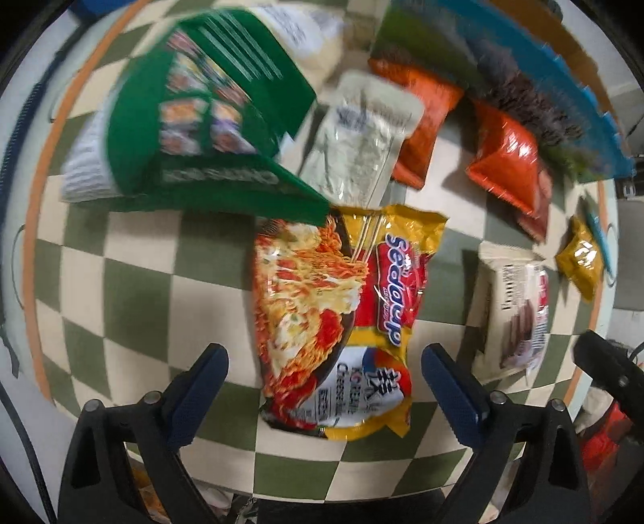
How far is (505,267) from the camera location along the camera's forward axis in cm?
14.7

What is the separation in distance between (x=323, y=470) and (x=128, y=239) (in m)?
0.261

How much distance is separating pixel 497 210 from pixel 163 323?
0.293 metres

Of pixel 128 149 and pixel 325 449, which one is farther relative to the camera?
pixel 325 449

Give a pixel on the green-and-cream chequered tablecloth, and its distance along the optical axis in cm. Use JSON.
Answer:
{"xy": [140, 290], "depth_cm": 15.4}

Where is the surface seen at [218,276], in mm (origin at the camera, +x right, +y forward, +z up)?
(-72, 159, -2)

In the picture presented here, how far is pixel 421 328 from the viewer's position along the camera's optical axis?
0.173m

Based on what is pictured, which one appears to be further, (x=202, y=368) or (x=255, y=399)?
(x=255, y=399)

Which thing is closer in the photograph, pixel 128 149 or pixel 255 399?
pixel 128 149

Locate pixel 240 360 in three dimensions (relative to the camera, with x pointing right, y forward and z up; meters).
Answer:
(-0.060, 0.163, -0.063)

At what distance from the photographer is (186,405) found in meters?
0.061

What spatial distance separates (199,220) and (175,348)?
0.322ft

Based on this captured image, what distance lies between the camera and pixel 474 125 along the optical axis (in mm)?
170

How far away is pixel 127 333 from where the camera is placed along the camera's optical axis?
0.154 m

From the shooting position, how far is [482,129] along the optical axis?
5.71 inches

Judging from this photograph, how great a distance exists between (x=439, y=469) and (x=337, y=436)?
15.8 cm

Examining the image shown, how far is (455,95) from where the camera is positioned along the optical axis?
140 millimetres

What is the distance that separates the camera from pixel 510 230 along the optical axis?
0.582 ft
